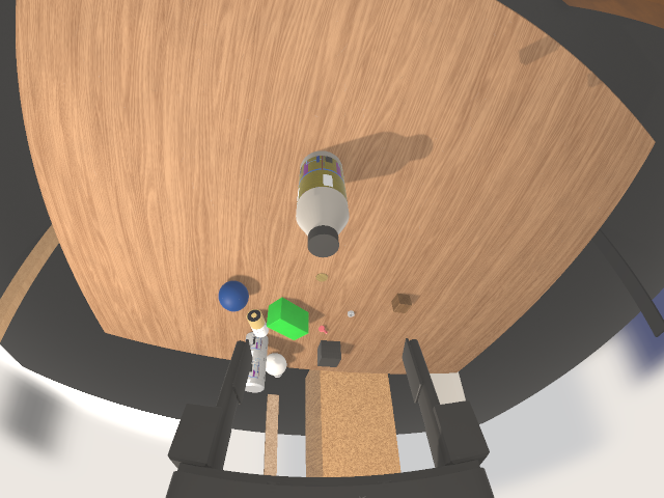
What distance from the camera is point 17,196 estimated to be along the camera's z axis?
41.62 inches

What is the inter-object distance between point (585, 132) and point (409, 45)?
1.084 ft

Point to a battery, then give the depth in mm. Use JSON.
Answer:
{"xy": [257, 323], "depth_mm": 586}

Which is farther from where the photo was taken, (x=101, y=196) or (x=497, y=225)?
(x=497, y=225)

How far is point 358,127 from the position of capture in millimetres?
357

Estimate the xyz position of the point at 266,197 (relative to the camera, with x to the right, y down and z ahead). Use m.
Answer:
(-0.094, -0.073, 0.423)

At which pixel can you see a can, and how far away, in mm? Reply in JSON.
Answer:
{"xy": [257, 362], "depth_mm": 607}

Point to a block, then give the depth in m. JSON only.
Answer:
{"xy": [287, 319], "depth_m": 0.556}

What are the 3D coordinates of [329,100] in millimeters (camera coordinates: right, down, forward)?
(-3, -177, 331)

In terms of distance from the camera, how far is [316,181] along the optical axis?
321mm

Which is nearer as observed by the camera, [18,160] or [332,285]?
[332,285]

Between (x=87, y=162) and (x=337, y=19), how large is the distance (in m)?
0.411

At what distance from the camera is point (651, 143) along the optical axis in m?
0.336

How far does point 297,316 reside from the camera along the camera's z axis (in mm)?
581

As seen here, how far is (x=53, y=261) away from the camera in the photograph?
1421 millimetres

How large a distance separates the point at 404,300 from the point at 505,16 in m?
0.509

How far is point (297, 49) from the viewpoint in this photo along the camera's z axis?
0.287 meters

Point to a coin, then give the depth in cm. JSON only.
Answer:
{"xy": [322, 277], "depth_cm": 54.1}

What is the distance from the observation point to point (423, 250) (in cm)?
50.9

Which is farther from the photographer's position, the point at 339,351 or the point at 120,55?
the point at 339,351

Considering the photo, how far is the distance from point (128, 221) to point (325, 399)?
1.787m

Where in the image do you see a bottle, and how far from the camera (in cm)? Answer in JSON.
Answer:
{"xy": [322, 202], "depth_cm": 29.8}

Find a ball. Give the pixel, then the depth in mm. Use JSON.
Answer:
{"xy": [233, 296], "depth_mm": 502}
